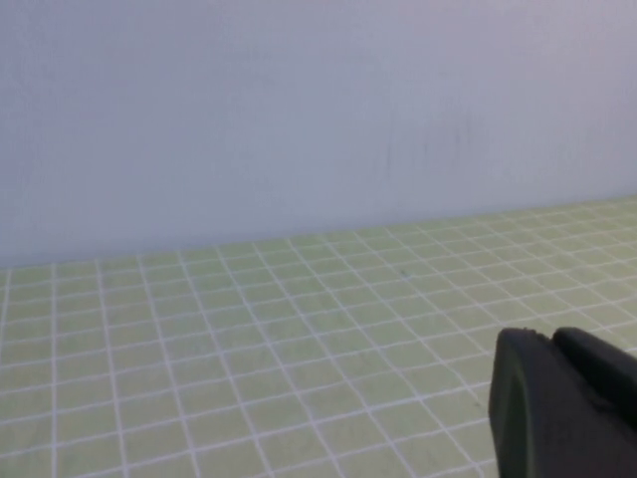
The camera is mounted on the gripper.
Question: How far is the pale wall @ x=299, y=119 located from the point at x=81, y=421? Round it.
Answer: approx. 0.42 m

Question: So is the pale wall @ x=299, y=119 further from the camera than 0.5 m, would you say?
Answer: yes

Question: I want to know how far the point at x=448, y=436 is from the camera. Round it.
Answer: approx. 0.45 m

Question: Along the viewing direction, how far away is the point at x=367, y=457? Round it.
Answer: approx. 0.43 m

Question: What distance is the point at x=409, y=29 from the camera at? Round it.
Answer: approx. 0.72 m

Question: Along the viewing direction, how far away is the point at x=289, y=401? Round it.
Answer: approx. 0.49 m

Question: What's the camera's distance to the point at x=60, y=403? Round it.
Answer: approx. 0.48 m

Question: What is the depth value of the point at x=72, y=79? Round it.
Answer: approx. 0.63 m

